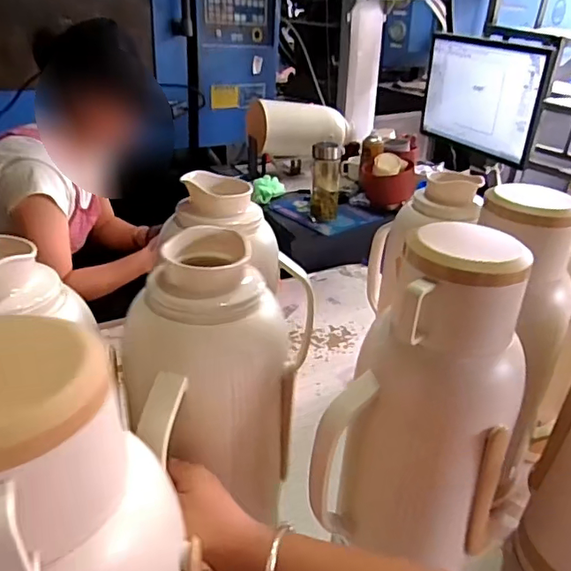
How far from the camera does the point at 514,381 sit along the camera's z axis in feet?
1.416

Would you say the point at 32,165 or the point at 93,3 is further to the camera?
the point at 93,3

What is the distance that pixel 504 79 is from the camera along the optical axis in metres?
1.371

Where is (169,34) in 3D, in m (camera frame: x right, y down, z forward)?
(-0.345, -0.756, 1.682)

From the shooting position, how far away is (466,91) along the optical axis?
58.71 inches

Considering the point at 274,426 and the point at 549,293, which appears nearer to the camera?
the point at 274,426

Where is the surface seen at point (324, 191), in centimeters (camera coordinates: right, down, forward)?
(10.2, -23.4, 134.1)

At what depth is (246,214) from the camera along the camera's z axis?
2.060 feet

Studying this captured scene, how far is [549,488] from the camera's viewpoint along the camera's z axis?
0.560 meters

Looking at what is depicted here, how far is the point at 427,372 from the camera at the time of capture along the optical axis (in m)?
0.416

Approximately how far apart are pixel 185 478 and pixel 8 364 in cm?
21.8

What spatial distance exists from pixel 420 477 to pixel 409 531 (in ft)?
0.257

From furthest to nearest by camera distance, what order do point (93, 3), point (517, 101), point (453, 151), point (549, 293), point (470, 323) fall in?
point (453, 151) → point (93, 3) → point (517, 101) → point (549, 293) → point (470, 323)

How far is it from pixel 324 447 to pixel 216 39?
5.467 feet

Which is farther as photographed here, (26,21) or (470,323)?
(26,21)

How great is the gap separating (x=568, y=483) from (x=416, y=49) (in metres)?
2.483

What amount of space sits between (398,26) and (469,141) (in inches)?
52.71

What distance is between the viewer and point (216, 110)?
1896 millimetres

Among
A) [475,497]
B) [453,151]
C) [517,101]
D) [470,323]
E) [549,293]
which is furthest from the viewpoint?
[453,151]

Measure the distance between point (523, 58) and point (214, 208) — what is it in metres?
1.077

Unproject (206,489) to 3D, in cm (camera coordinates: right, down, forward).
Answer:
(-6.2, 16.2, 40.8)

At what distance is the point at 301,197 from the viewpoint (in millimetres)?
1551

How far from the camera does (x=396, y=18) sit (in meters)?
2.609
